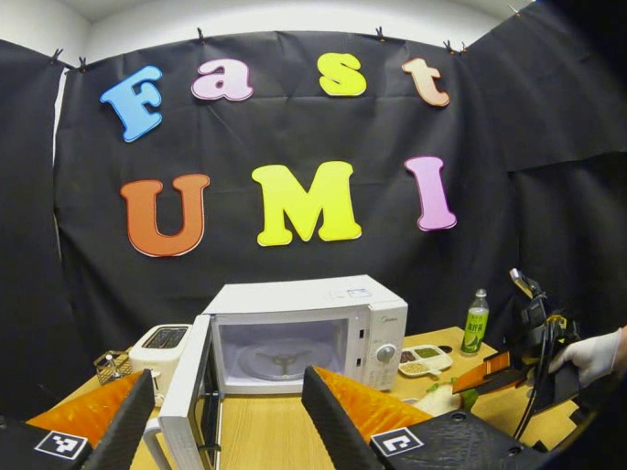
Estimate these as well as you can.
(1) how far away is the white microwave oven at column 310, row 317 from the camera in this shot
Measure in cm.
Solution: 49.3 cm.
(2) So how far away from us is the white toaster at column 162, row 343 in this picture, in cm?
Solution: 49.0 cm.
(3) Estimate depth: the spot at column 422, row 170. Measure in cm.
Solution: 96.7 cm.
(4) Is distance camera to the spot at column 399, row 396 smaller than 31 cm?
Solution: No.
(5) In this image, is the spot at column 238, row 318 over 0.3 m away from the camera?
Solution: Yes.
